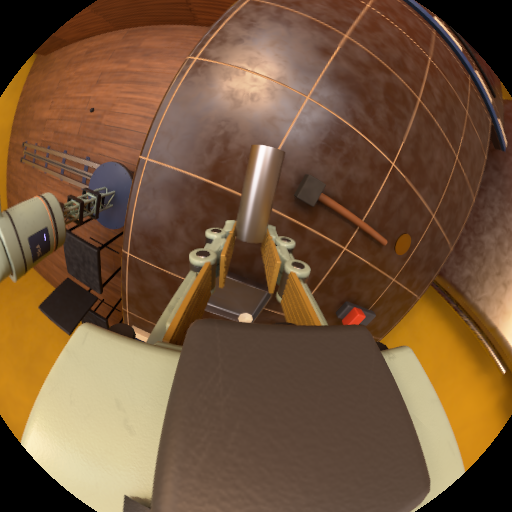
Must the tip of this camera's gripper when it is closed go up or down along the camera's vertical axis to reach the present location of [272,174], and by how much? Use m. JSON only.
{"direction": "up", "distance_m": 0.063}

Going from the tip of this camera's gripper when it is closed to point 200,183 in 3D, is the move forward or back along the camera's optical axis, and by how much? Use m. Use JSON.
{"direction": "forward", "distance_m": 0.129}

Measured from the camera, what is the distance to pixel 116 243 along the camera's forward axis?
53.52 inches

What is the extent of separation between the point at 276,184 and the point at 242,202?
39 mm

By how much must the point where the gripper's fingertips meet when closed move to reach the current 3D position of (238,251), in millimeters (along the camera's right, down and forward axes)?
(-32, 5, 202)

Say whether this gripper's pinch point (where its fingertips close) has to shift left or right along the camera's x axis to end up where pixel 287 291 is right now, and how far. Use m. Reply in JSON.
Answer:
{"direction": "right", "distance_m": 0.031}

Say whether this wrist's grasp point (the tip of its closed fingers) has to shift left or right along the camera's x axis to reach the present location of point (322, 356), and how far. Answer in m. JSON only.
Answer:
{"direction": "right", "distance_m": 0.017}

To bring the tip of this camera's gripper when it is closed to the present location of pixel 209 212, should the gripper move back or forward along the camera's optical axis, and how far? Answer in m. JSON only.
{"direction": "forward", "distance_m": 0.158}

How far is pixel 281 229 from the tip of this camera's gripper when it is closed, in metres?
0.195

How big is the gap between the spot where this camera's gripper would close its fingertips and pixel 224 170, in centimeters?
20.0

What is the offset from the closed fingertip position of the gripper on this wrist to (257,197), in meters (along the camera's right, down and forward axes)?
(0.009, -0.041, -0.034)

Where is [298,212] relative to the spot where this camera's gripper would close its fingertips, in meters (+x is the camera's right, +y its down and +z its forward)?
(0.097, -0.076, 0.162)

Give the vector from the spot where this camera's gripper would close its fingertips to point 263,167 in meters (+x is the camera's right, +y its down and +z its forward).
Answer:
(0.015, -0.068, -0.048)

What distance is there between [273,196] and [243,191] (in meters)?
0.031

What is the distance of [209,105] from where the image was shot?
0.258m

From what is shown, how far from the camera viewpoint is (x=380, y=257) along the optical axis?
0.423m

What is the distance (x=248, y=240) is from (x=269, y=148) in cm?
9.6

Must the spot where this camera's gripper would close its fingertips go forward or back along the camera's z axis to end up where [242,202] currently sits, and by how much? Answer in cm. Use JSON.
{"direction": "back", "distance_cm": 2.5}

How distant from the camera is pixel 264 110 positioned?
0.268 metres

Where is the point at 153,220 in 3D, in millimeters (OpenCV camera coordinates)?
(-235, -81, 365)
